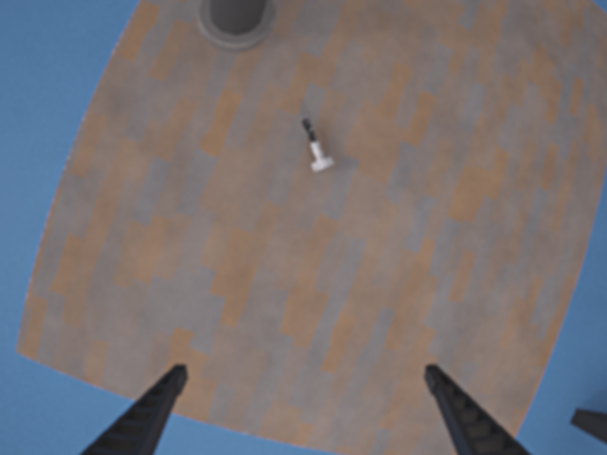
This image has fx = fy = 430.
Counting only the direction the gripper points, the bolt is ahead of the jaw tips by 32 centimetres.
Distance from the fingertips to point (354, 219): 33 centimetres.
In the wrist camera image, the vertical offset of the bolt from the gripper's pointing line is 7 centimetres up.
